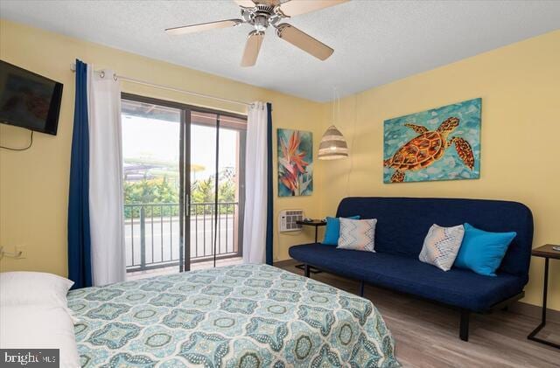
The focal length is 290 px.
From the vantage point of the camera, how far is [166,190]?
350cm

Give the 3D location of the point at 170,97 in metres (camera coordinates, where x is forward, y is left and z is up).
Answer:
(3.30, 1.26, 1.00)

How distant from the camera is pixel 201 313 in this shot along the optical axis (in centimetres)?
158

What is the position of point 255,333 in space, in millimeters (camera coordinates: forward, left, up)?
(1365, 115, -712)

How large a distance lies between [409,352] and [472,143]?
7.08 ft

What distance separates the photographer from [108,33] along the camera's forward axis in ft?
8.64

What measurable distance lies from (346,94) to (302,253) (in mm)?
2461

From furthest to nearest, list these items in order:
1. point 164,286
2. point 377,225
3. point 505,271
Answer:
1. point 377,225
2. point 505,271
3. point 164,286

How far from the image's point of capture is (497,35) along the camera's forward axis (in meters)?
2.57

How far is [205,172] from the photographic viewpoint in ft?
12.4

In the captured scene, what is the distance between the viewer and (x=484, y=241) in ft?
8.07

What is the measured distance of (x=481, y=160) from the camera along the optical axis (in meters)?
2.93

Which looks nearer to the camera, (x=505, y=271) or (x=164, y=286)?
(x=164, y=286)

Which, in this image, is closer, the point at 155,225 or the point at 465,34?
the point at 465,34

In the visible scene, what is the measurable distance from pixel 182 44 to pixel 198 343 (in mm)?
2663

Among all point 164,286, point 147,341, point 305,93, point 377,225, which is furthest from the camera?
point 305,93

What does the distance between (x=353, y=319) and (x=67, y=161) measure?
9.27 ft

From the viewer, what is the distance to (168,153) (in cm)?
348

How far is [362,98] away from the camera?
4.13 m

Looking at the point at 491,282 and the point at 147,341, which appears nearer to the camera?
the point at 147,341

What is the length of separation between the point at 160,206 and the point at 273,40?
2.45 meters

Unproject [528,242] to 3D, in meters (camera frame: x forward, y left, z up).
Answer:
(2.44, -2.12, -0.50)

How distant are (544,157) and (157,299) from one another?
3.33 meters
